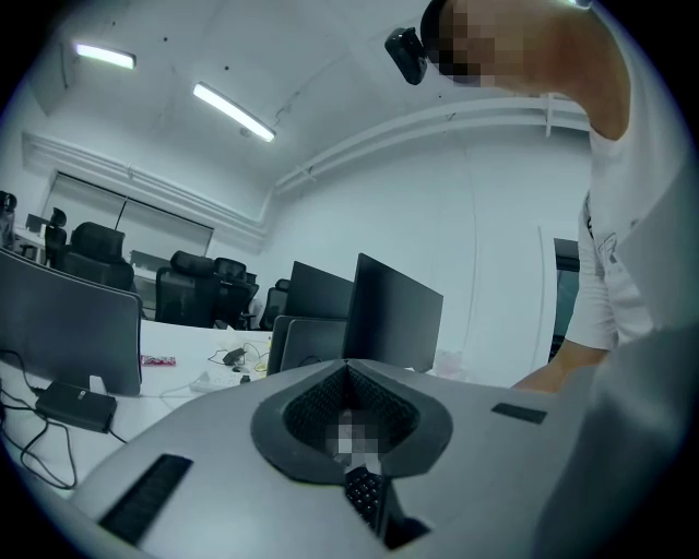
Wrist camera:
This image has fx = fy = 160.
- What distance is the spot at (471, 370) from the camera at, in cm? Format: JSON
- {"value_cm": 91.2}
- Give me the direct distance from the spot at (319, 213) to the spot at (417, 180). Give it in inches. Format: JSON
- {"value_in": 58.3}
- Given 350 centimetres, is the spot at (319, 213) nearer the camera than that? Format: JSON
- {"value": true}
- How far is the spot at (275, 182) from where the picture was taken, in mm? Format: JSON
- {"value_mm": 2692}
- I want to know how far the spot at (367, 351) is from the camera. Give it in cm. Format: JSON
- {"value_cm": 37.8}
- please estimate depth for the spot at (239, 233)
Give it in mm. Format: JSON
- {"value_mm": 2925}
